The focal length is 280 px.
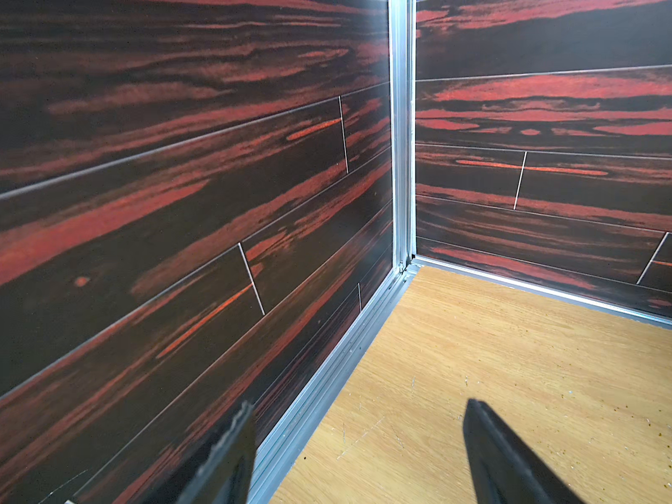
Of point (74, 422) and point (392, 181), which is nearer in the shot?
point (74, 422)

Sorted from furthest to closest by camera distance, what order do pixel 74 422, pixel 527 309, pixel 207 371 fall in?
pixel 527 309 > pixel 207 371 > pixel 74 422

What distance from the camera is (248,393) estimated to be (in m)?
0.40

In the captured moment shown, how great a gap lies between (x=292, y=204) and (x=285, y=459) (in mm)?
326

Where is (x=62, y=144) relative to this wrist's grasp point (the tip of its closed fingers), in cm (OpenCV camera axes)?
(-18.8, -11.9, 10.9)

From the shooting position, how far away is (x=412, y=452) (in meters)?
0.37

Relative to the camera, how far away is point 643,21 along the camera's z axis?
33.2cm

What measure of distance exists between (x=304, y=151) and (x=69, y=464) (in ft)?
1.20

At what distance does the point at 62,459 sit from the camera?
0.24 m

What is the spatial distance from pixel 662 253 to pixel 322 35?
61.5cm

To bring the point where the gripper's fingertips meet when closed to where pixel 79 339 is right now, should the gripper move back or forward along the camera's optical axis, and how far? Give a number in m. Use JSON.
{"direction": "forward", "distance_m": 0.139}

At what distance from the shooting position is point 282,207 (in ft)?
1.21

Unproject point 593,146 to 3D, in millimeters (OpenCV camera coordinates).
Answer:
(402, -154, 414)

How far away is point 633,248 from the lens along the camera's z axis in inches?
17.64

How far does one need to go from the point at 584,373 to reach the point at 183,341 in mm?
558

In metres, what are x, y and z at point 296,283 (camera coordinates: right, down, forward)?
(-0.057, 0.045, 0.430)

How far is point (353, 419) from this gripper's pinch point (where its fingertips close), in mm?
367

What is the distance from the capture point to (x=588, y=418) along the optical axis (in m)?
0.36

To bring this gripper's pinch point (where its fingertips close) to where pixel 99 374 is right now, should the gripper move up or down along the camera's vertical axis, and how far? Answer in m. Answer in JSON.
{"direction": "down", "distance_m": 0.044}

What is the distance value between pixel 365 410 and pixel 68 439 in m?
0.33

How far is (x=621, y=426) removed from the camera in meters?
0.35

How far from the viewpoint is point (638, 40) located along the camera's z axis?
340mm

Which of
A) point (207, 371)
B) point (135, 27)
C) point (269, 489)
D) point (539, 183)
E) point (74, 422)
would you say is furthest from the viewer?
point (539, 183)

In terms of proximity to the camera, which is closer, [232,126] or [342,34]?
[232,126]

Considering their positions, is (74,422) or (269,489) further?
(269,489)

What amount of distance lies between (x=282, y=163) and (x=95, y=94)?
6.93 inches

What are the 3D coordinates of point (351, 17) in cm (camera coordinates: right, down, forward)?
(2.3, -30.7, 39.7)
